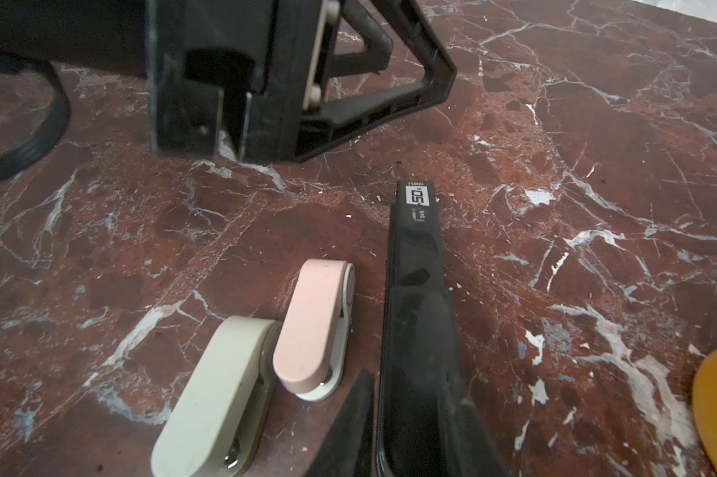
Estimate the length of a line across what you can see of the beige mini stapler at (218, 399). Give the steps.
True size ≈ 4.1 cm
Opposite edges: (187, 383), (263, 423)
Apparent size = √((263 − 187)² + (423 − 383)²) = 86 px
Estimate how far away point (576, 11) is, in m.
0.39
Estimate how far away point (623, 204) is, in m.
0.23
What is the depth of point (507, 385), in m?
0.16
